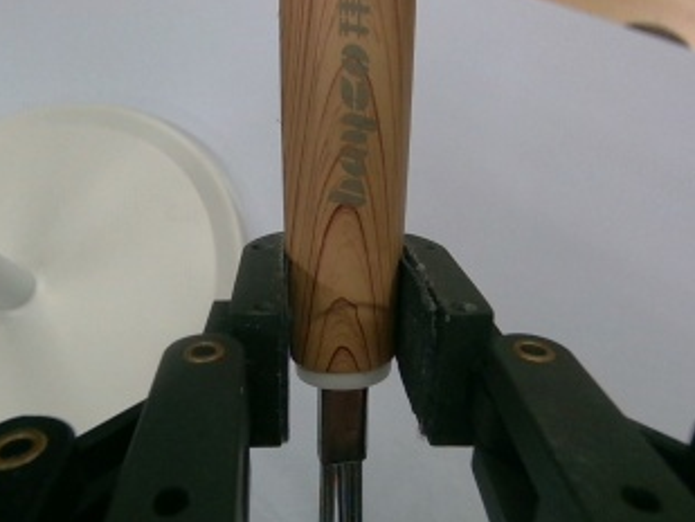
Prompt: I'm checking: pixel (52, 109) further than 40 cm from the camera?
Response: No.

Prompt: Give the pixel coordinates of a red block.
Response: No red block in this image.

Prompt: Give me the depth of the whisk. Measure in cm.
Response: 8.6 cm.

